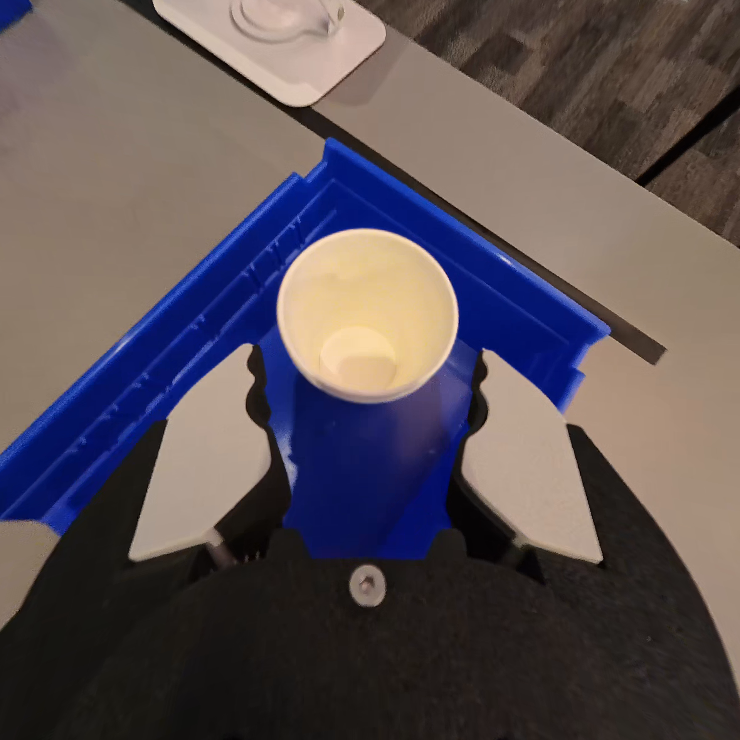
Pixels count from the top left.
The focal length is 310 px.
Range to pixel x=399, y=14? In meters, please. 1.376 m
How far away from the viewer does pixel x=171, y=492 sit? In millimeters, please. 66 mm
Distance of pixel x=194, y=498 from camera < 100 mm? yes
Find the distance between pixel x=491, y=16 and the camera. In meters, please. 1.416 m
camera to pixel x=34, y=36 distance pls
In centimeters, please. 32.4 cm
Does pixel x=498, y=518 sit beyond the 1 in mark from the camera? yes
